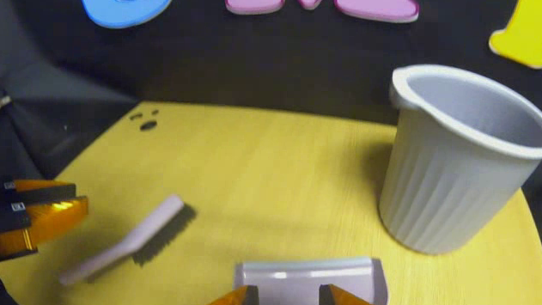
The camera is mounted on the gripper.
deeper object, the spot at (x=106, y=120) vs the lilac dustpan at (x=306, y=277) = spot at (x=106, y=120)
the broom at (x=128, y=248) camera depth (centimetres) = 33.7
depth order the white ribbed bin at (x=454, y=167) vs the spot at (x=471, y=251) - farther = spot at (x=471, y=251)
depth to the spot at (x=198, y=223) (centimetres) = 42.9
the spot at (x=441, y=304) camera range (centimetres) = 26.8
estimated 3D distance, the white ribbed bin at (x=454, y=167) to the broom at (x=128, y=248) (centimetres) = 42.8
